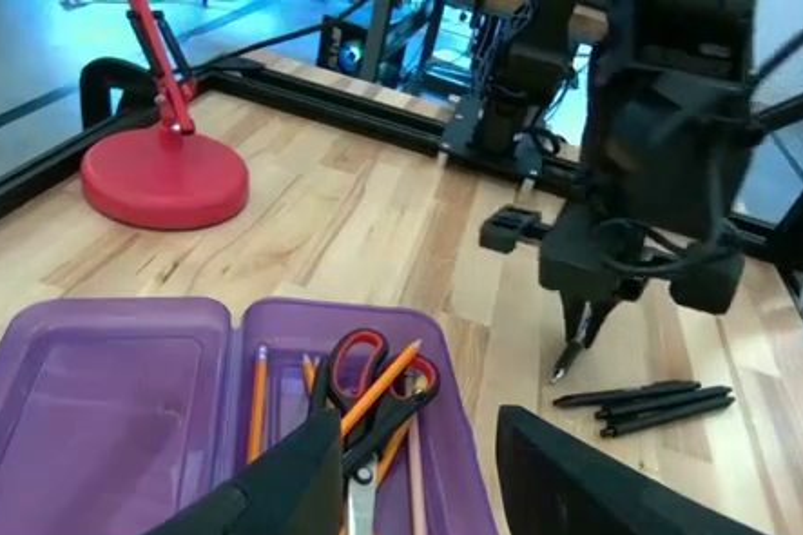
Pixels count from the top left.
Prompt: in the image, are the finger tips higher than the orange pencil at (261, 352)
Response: No

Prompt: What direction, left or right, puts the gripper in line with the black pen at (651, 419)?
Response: Right

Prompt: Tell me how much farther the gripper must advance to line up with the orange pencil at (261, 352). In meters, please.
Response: 0.279 meters

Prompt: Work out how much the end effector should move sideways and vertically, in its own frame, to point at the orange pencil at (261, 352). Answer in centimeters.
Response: 8.7 centimeters left, 9.6 centimeters down

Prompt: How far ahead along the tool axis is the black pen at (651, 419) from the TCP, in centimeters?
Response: 29.3 centimeters

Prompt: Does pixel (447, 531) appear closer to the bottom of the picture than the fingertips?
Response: Yes

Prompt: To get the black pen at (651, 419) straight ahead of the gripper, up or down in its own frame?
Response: Down

